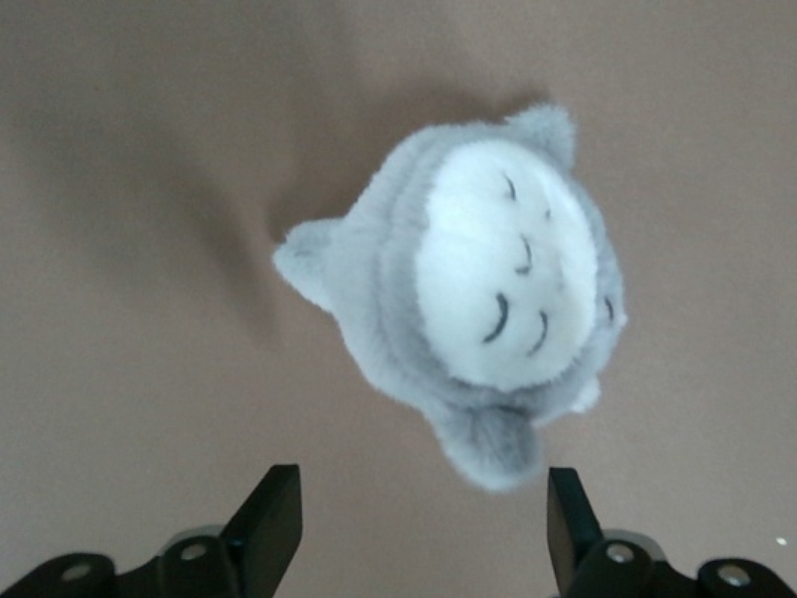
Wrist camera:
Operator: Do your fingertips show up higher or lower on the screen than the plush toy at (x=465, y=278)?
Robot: Lower.
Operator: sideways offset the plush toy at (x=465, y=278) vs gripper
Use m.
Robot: Right 0.012 m.
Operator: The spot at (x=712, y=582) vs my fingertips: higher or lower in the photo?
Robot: Lower.
